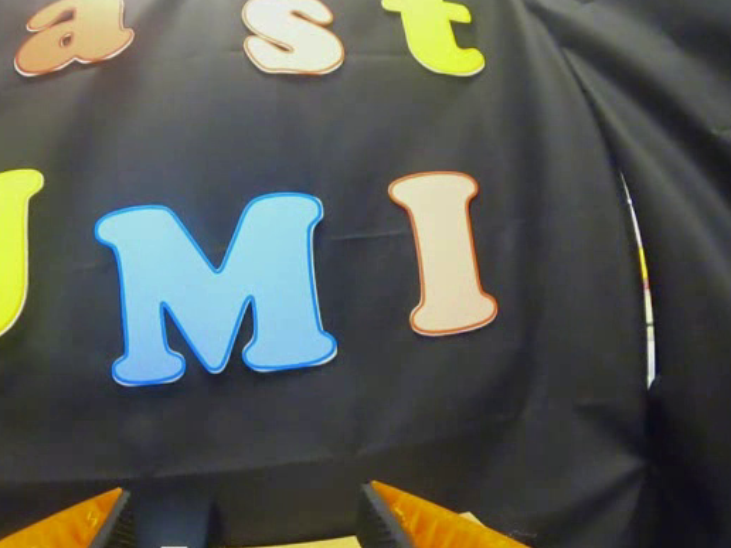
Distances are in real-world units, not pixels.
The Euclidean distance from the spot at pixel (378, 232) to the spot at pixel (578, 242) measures 39.3 cm.
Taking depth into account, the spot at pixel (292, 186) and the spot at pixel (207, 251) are 17.9 cm apart.
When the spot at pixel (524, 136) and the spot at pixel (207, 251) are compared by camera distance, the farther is the spot at pixel (524, 136).
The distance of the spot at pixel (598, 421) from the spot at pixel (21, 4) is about 149.2 cm.
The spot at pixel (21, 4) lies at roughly 57.8 cm from the camera.
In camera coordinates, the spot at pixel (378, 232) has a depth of 73.4 cm.
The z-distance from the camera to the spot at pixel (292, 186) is 69.8 cm.
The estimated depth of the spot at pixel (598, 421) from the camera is 75.1 cm.
